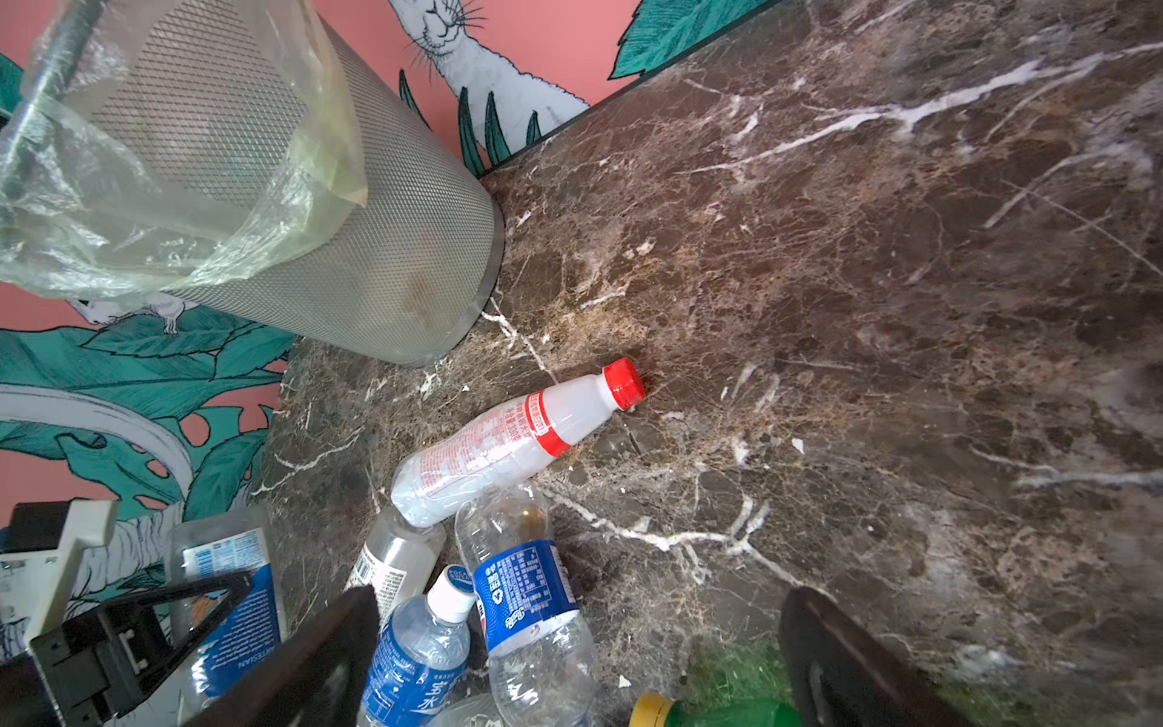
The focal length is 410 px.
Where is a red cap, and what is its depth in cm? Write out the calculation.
Position in the image: (624, 380)
Opposite edges: (614, 362), (635, 404)
Size in pixels = √((635 − 614)² + (404 − 362)²) = 47 px
True size ≈ 3.0 cm
Depth = focal length × true size / size in pixels = 410 × 3.0 / 47 = 26.2 cm
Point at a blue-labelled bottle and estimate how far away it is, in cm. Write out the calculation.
Position in the image: (539, 640)
Opposite edges: (482, 618), (574, 597)
Size in pixels = √((574 − 482)² + (618 − 597)²) = 94 px
True size ≈ 5.4 cm
Depth = focal length × true size / size in pixels = 410 × 5.4 / 94 = 23.6 cm
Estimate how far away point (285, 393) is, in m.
0.649
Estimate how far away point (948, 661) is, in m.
0.170
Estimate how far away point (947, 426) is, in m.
0.191
